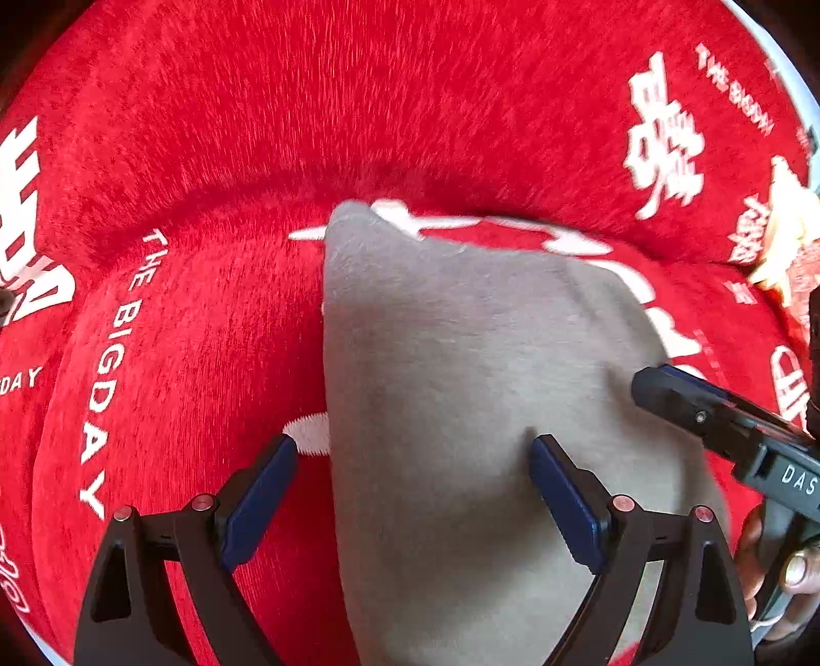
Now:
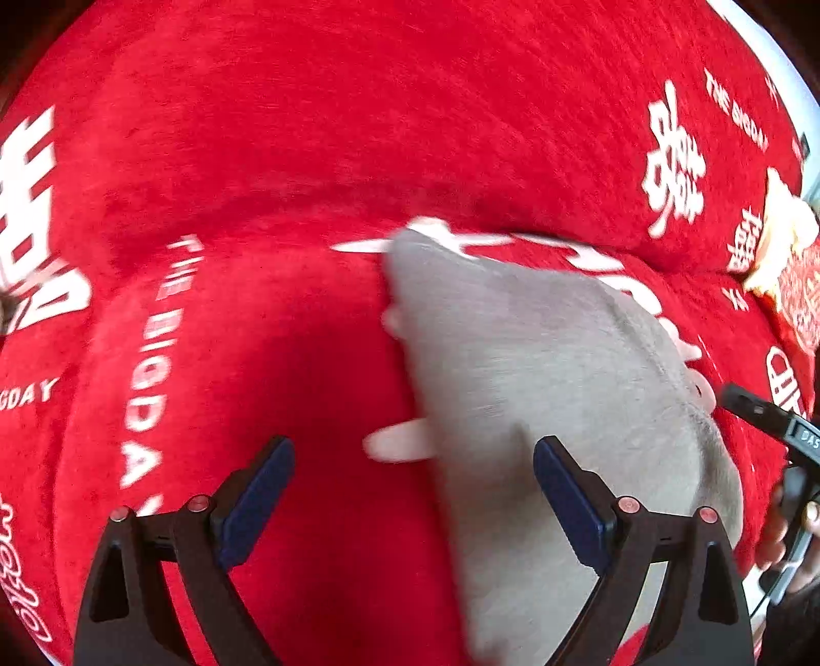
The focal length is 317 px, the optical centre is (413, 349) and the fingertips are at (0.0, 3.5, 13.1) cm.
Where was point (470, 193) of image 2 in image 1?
[419, 173]
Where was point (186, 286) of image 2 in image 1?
[152, 278]
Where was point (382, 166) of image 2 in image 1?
[321, 149]
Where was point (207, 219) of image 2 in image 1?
[170, 213]
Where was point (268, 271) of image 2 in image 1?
[224, 261]
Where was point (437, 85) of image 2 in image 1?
[378, 61]
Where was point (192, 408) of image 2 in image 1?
[138, 392]
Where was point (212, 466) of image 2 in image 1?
[150, 447]
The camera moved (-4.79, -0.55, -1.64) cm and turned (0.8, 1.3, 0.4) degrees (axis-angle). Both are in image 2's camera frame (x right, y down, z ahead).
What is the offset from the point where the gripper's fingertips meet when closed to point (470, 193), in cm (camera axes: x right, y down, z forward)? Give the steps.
Same point in image 1: (419, 173)
Lens distortion: too large to triangulate
Estimated depth ≈ 24.1 cm
Right of the camera ≈ 4.8 cm
Down from the camera ≈ -13.1 cm
From the fingertips = (right, down, depth) - fingertips = (4.8, -13.1, 24.1) - (0.0, 3.5, 13.1) = (4.8, -16.6, 11.0) cm
Between the fingers? no
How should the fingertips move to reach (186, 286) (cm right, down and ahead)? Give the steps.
Same point in image 1: (152, 278)
Lens distortion: too large to triangulate
Estimated depth ≈ 23.4 cm
Right of the camera ≈ -21.0 cm
Down from the camera ≈ -5.9 cm
From the fingertips = (right, down, depth) - fingertips = (-21.0, -5.9, 23.4) - (0.0, 3.5, 13.1) = (-21.0, -9.4, 10.3) cm
Between the fingers? no
